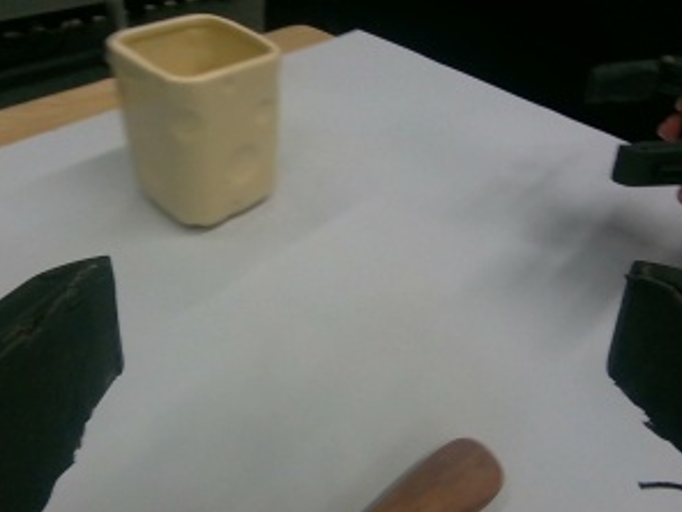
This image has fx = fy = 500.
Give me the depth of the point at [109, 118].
around 17.0 inches

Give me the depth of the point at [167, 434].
around 9.4 inches

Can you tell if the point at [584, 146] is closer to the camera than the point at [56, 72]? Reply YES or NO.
YES

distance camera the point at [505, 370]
around 11.5 inches

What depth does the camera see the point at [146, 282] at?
around 12.0 inches

